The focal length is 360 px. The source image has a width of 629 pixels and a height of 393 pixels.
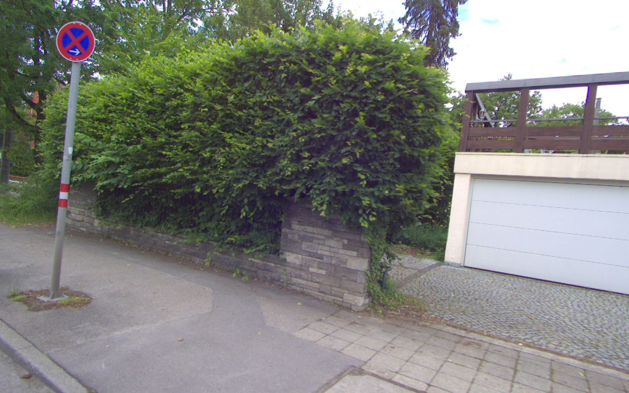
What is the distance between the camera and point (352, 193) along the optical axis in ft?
15.5

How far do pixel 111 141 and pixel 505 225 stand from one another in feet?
30.9

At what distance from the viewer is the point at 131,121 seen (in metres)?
6.76

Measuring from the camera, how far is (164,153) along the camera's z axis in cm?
643

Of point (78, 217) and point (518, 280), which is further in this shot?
point (78, 217)

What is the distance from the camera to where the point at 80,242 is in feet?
25.4

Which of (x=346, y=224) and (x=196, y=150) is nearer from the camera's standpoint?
(x=346, y=224)

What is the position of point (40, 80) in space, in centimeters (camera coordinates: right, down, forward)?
(-969, -394, 1353)

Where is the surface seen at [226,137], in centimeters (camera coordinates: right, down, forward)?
(-129, -83, 548)

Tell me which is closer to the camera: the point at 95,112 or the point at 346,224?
the point at 346,224

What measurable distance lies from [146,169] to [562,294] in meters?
8.67

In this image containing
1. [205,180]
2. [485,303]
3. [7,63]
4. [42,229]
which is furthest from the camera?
[7,63]

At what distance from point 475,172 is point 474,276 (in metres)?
2.82

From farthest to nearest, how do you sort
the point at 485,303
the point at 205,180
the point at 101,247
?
1. the point at 101,247
2. the point at 485,303
3. the point at 205,180

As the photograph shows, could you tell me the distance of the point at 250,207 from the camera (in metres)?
6.30

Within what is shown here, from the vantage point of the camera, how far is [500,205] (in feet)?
31.5

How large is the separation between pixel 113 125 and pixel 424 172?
19.0ft

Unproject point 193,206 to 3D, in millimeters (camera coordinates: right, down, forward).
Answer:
(-2503, 197, 7658)

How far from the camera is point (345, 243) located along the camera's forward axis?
5180mm

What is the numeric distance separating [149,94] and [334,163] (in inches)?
156

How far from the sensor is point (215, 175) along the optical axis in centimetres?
581

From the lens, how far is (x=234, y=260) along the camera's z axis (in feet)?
20.6

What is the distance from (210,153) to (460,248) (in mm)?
7323
